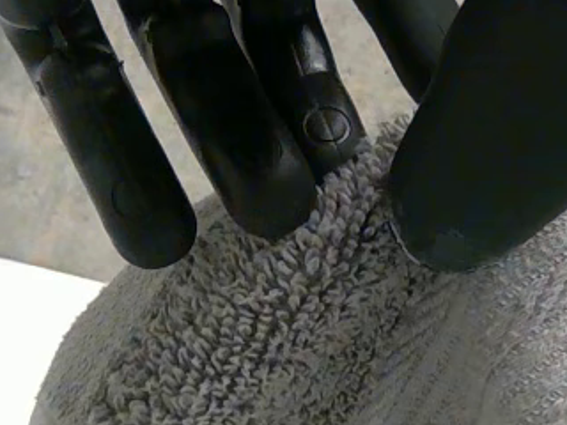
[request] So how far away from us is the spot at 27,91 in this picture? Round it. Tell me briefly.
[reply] Relative to the camera, the spot at 27,91 sits at a depth of 66 cm.
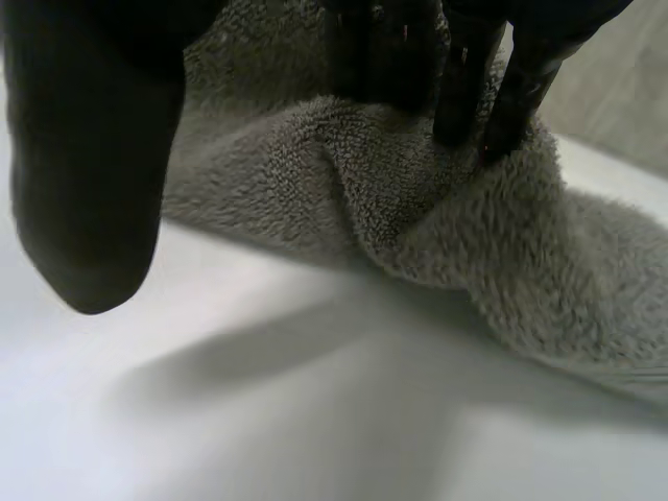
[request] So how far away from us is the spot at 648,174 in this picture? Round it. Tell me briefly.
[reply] Relative to the camera, the spot at 648,174 sits at a depth of 50 cm.
